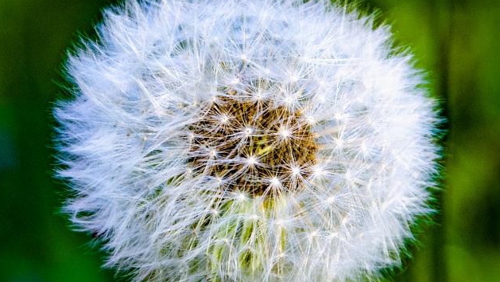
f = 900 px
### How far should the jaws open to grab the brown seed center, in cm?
1.5cm

